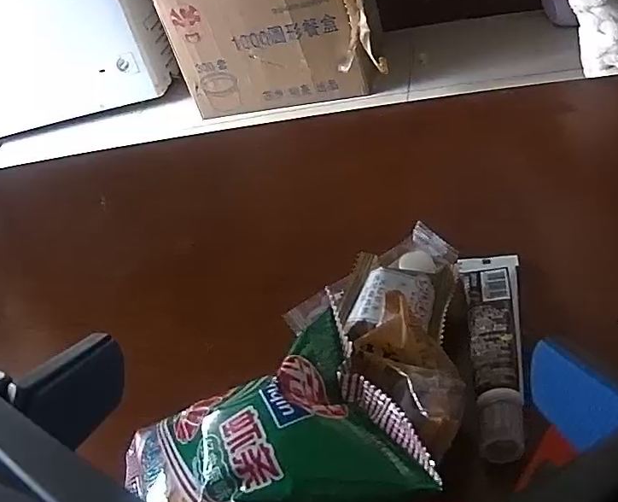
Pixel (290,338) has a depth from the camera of 36 cm.
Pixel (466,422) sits 28 cm from the camera.
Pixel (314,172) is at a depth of 48 cm.
